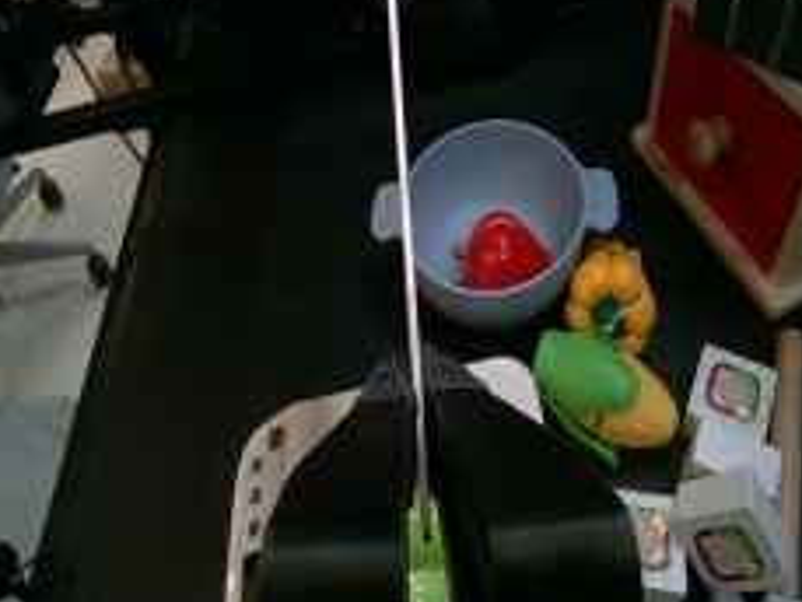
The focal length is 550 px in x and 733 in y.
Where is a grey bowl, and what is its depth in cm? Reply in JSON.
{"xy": [478, 169], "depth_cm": 38.6}
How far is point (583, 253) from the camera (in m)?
0.336
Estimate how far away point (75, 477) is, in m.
0.356
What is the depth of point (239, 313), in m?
0.405
